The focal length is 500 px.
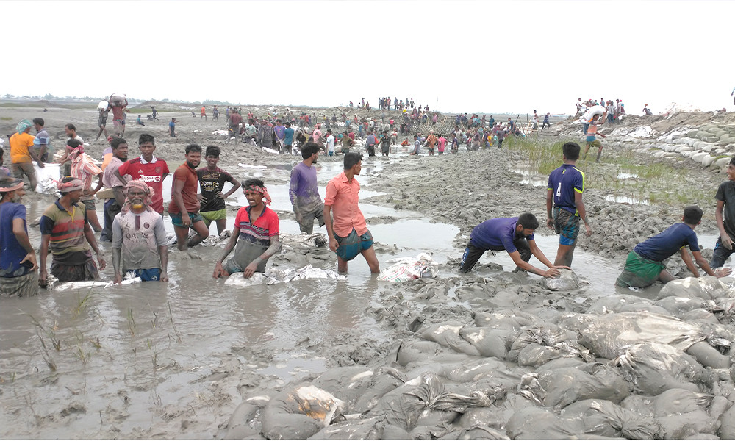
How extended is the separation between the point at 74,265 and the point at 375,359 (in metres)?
3.38

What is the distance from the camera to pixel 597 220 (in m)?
8.77

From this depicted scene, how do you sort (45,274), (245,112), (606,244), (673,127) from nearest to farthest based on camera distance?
(45,274), (606,244), (673,127), (245,112)

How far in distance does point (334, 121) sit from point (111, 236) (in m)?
34.3

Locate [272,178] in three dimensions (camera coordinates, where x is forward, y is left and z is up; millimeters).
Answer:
(14547, 2760, 1225)

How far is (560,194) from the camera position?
5797 millimetres

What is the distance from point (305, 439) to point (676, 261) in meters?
6.08

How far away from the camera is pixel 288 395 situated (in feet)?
9.30

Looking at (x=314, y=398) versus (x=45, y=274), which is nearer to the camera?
(x=314, y=398)

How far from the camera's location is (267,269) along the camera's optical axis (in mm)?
6156

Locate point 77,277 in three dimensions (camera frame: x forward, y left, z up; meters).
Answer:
(5.18, 2.99, -0.59)

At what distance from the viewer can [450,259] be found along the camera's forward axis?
22.3 feet

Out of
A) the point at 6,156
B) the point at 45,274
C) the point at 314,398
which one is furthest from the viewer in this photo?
the point at 6,156

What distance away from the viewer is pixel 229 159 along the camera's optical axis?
18328mm

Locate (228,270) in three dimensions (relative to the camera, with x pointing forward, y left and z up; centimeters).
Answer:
(574, 159, -57)

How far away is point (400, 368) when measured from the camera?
3467 millimetres

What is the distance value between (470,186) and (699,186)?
6.03 meters

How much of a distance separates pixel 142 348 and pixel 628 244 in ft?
21.3

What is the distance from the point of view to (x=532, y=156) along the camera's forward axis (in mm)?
17875

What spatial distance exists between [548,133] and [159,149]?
3099 centimetres

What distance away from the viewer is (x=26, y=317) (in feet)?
14.3

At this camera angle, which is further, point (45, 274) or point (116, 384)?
point (45, 274)

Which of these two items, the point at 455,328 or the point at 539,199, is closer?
the point at 455,328
